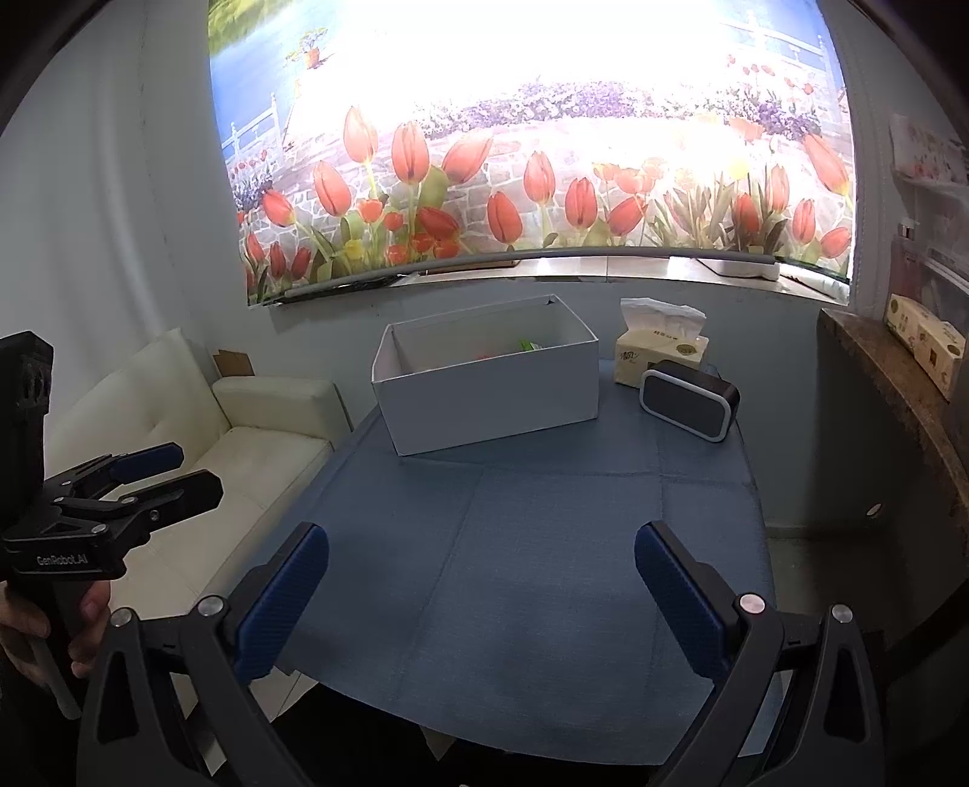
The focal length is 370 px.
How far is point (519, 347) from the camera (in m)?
0.642
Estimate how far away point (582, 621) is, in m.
0.279
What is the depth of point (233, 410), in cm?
118.8
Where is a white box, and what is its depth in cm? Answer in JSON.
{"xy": [452, 378], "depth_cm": 44.4}
